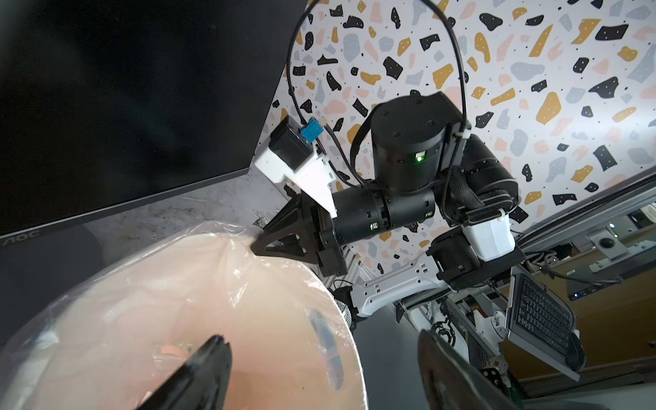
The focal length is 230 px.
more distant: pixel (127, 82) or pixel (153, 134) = pixel (153, 134)
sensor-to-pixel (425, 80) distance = 603 millimetres
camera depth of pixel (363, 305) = 507 millimetres
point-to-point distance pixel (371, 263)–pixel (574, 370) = 625 millimetres
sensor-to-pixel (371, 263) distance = 845 millimetres
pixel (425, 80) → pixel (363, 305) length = 536 millimetres
